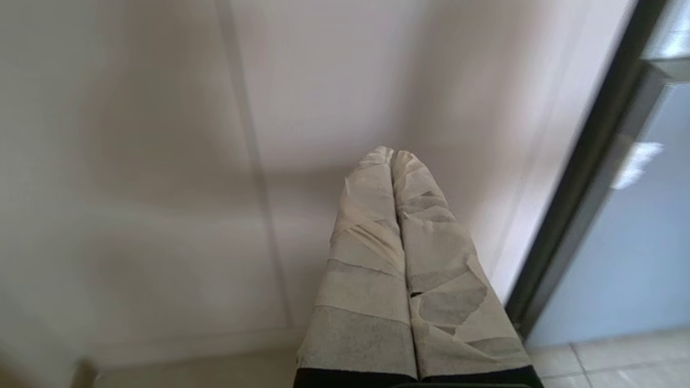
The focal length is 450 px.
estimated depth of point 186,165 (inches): 26.5
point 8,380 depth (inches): 31.1
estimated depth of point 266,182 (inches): 28.3
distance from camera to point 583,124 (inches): 28.6
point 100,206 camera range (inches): 27.8
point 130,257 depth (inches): 31.5
